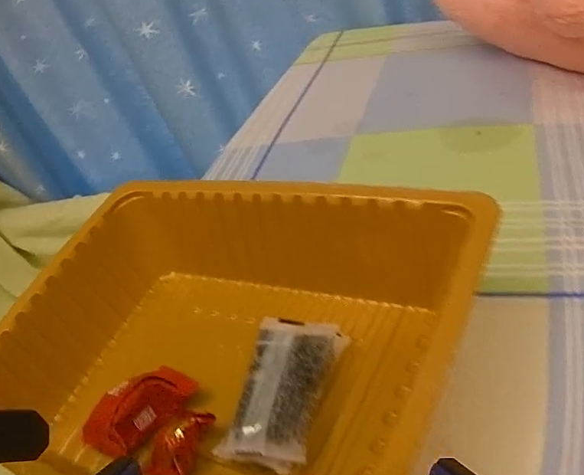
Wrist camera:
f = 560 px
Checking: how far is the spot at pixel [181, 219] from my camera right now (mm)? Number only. 383
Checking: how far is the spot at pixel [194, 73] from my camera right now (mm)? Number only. 857
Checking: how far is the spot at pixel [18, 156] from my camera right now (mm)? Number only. 1094
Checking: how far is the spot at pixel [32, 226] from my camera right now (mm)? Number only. 1038
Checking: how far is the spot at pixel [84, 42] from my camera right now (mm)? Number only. 928
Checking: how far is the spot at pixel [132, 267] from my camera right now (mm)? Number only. 398
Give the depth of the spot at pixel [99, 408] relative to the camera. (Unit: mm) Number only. 298
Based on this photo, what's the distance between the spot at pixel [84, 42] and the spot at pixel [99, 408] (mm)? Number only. 813
